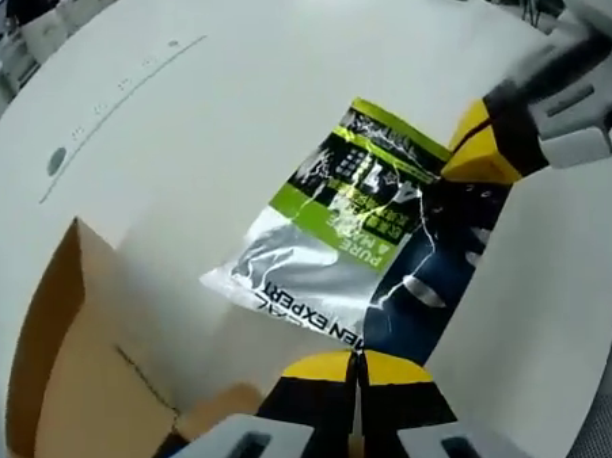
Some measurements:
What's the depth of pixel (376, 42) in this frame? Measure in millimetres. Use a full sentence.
Pixel (376, 42) is at a depth of 264 millimetres.
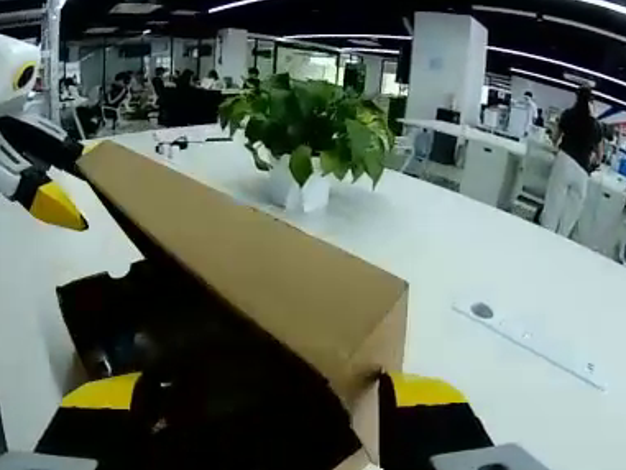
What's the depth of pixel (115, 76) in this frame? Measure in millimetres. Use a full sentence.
Pixel (115, 76) is at a depth of 5060 millimetres.
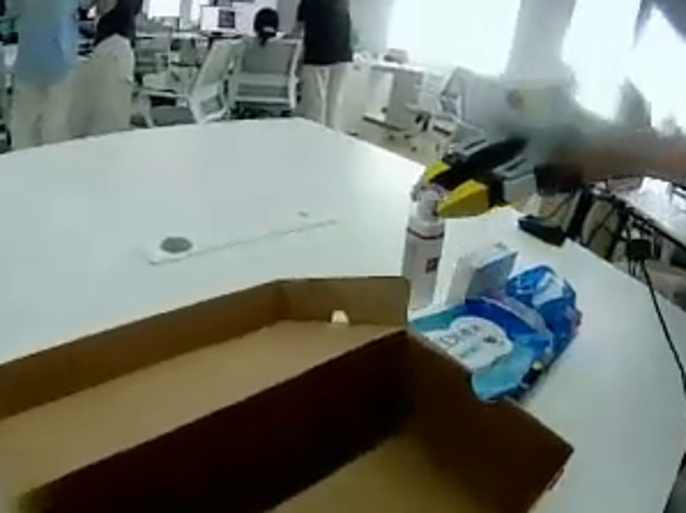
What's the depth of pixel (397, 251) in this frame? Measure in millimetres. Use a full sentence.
Pixel (397, 251) is at a depth of 677 millimetres.
